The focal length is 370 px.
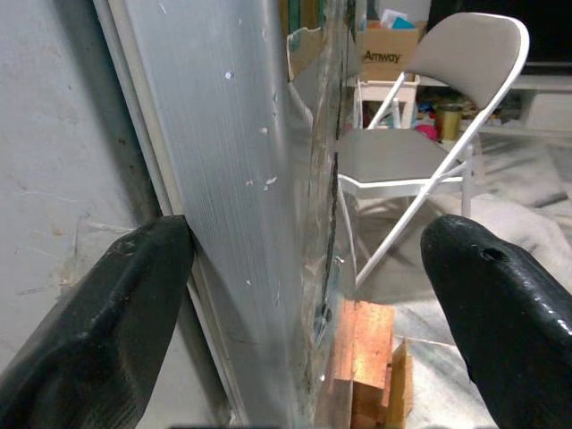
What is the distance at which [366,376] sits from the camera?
696 millimetres

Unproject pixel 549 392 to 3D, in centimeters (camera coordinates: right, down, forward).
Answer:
(4.3, 2.9, 5.9)

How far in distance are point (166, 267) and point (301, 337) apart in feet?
0.179

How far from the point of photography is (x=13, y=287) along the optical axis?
105 mm

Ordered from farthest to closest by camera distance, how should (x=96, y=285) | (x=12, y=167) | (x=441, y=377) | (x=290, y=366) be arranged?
(x=441, y=377) → (x=290, y=366) → (x=12, y=167) → (x=96, y=285)

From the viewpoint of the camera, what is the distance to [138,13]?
66 millimetres

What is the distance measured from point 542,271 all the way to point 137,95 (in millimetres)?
88

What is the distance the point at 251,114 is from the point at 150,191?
0.126 feet

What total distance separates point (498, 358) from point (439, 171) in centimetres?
85.1

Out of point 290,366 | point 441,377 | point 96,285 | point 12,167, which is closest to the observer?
point 96,285

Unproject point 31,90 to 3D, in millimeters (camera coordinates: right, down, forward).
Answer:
(-54, -26, 76)

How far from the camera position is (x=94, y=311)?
5.9cm

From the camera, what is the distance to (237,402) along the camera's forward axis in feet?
0.437

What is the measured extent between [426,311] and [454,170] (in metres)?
0.398

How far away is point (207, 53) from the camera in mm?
67

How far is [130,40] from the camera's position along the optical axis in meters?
0.071

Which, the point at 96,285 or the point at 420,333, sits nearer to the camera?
the point at 96,285

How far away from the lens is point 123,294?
6.3 cm

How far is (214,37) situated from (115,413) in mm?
69

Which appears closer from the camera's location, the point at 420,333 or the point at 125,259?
the point at 125,259

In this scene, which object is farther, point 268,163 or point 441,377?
point 441,377

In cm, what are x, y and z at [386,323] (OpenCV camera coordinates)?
(21.5, 23.8, 79.3)

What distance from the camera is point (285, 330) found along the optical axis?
10.8 centimetres
